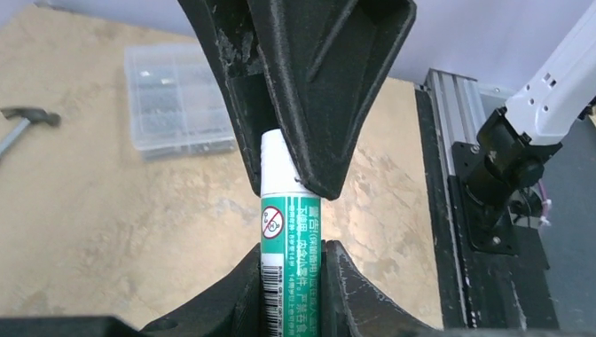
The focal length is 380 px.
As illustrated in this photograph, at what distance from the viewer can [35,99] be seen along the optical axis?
563 mm

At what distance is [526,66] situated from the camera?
0.71 metres

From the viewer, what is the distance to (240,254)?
1.483ft

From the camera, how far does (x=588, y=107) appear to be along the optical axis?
0.40m

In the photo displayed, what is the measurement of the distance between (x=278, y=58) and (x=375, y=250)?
0.41 meters

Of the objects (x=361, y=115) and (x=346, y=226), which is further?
(x=346, y=226)

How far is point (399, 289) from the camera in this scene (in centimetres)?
45.0

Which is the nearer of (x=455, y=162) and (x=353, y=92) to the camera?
(x=353, y=92)

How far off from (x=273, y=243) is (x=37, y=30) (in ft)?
2.40

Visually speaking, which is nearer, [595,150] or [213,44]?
[213,44]

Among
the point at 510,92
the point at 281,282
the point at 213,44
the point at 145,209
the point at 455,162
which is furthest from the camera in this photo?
the point at 510,92

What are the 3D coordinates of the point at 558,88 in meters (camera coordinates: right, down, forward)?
(0.272, -0.084, 0.382)

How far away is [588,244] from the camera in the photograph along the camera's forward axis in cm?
52.4

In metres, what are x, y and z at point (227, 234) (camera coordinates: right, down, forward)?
(-0.085, 0.081, 0.467)

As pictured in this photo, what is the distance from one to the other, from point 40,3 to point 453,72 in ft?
2.58

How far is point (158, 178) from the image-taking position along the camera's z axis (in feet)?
1.66

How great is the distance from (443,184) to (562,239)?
18.6 centimetres

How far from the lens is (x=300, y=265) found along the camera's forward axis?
114 millimetres

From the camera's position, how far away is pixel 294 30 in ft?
0.37

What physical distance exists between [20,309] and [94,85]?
0.34 metres

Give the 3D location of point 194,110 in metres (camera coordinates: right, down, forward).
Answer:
(-0.142, -0.080, 0.541)

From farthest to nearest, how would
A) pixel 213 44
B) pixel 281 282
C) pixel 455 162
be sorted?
pixel 455 162 > pixel 213 44 > pixel 281 282

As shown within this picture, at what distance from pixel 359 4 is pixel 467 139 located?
0.57 m
